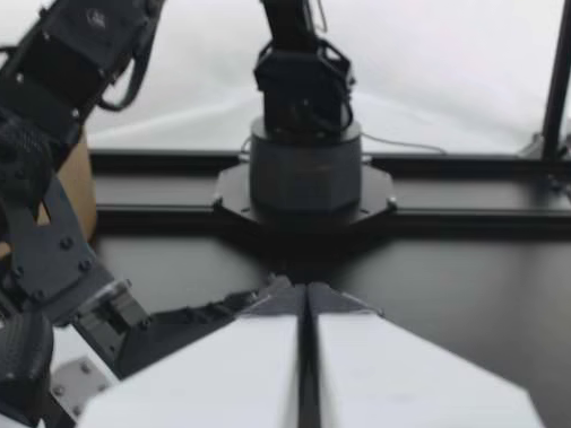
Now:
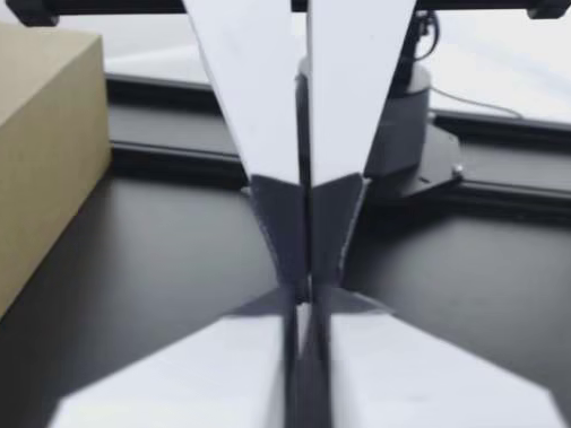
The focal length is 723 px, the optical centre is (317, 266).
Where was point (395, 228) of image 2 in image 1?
[344, 253]
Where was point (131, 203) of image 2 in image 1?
[119, 255]
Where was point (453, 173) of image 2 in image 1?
[388, 203]
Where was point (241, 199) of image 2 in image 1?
[213, 242]
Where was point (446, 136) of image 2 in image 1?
[380, 173]
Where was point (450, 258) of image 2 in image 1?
[392, 272]
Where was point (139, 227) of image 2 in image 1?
[130, 273]
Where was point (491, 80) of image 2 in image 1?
[418, 124]
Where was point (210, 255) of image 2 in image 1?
[193, 290]
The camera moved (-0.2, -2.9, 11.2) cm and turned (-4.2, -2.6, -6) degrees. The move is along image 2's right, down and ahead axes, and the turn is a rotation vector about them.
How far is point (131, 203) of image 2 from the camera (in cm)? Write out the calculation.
Same point in image 1: (119, 255)
Lens distortion: small
With the camera's turn undone = (119, 255) rotated by (4.2, 2.6, 6) degrees = (158, 184)
Shift in x = 158 - 131 = 27 px
Pixels from centre = 158 - 317 = -159 px
Depth = (focal length * move right - pixels from centre * move ahead) / shift = (723 * (-0.2) - (-159) * 11.2) / 27 = (-144.6 - (-1780.8)) / 27 = 1636.2 / 27 = 60.6 cm
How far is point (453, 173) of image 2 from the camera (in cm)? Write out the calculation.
Same point in image 1: (388, 203)
Lens distortion: small
With the camera's turn undone = (388, 203) rotated by (4.2, 2.6, 6) degrees = (431, 158)
Shift in x = 431 - 453 = -22 px
Pixels from centre = 431 - 317 = 114 px
Depth = (focal length * move right - pixels from centre * move ahead) / shift = (723 * (-0.2) - 114 * 11.2) / (-22) = (-144.6 - 1276.8) / (-22) = -1421.4 / (-22) = 64.6 cm
